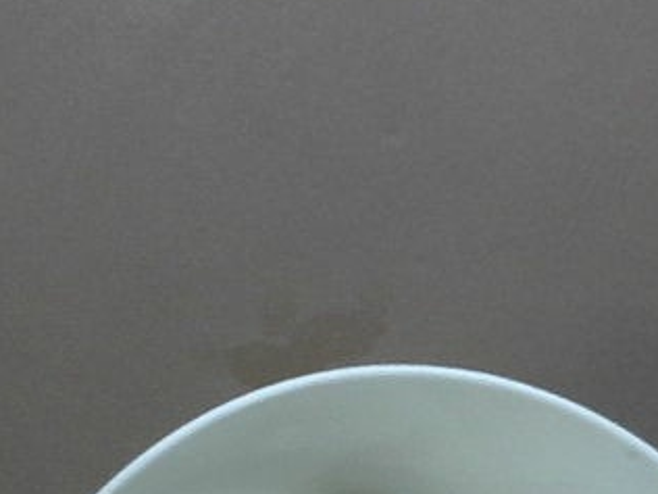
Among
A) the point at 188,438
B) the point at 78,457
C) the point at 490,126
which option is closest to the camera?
the point at 188,438

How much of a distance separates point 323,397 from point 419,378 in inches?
0.59

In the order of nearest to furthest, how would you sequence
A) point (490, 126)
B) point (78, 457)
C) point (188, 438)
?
point (188, 438) → point (78, 457) → point (490, 126)

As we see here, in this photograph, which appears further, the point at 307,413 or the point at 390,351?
the point at 390,351

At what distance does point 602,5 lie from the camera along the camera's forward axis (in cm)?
22.0

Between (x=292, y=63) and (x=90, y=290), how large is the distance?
0.066 metres

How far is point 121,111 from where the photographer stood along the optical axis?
0.213 meters

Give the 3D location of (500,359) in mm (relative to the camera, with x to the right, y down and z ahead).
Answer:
(34, 23, 192)

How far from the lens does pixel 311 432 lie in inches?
6.07

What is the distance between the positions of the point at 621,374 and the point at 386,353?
1.86 inches

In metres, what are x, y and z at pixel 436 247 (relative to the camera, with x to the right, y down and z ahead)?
(0.022, 0.000, 0.200)

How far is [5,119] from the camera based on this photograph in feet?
0.699

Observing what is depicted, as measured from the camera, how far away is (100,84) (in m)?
0.215

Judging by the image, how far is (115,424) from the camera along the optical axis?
0.190 metres

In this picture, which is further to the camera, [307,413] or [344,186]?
[344,186]

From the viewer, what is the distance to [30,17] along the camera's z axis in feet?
0.728

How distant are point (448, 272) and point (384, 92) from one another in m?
0.043

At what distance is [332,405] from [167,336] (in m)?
0.057

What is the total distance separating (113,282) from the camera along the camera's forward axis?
20.0 centimetres

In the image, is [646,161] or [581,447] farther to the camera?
[646,161]

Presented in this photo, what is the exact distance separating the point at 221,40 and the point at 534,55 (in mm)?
70

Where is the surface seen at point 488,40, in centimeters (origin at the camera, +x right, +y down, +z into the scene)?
(3.6, -4.6, 21.7)

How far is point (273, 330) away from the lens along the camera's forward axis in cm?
19.5
